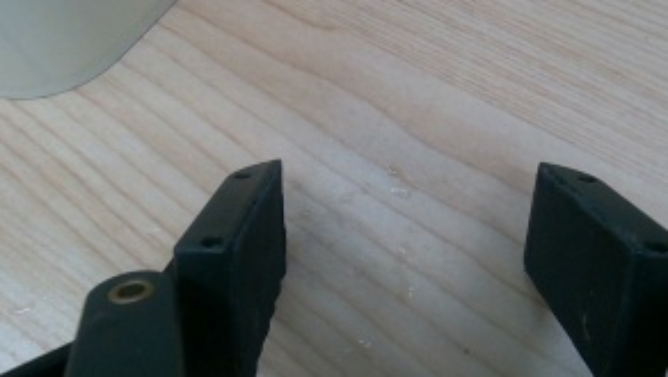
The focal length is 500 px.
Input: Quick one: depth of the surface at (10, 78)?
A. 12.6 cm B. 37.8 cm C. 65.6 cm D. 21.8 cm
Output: A. 12.6 cm
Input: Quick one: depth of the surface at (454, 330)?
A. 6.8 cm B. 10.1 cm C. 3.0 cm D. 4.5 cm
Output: B. 10.1 cm
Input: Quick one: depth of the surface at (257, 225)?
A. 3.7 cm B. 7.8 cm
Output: B. 7.8 cm
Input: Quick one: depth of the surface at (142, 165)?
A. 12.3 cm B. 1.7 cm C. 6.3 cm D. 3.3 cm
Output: A. 12.3 cm
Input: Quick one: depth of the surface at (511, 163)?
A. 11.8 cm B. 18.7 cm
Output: A. 11.8 cm
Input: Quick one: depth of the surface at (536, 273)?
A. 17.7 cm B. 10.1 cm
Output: B. 10.1 cm
